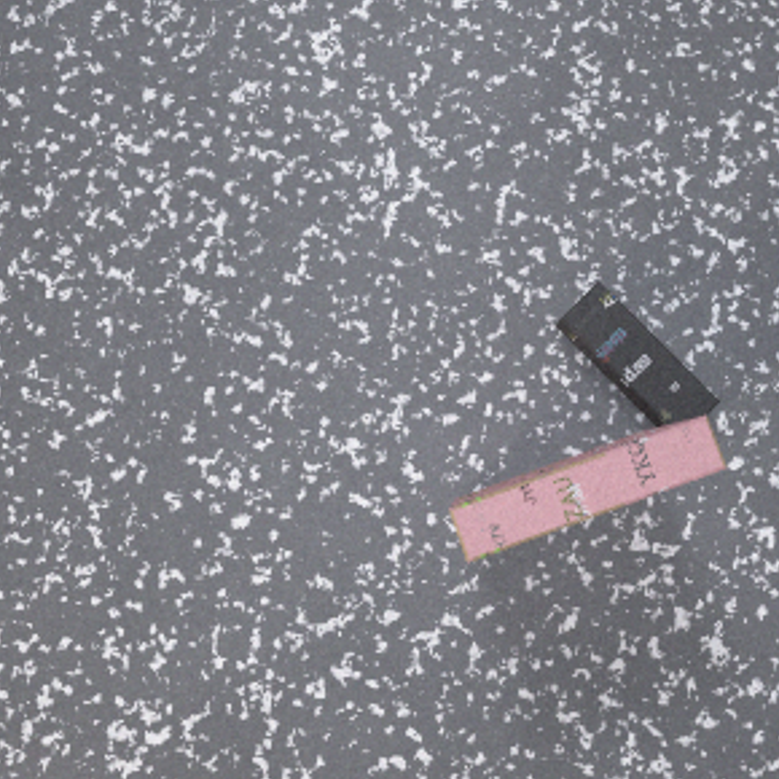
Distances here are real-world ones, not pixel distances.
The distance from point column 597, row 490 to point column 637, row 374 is 9.2 cm.
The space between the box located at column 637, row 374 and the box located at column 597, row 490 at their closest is 0.5 cm.
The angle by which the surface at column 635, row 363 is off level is 1°.
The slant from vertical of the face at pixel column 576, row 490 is 90°.
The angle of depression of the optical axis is 84°.
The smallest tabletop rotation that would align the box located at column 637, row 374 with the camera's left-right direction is 46°.
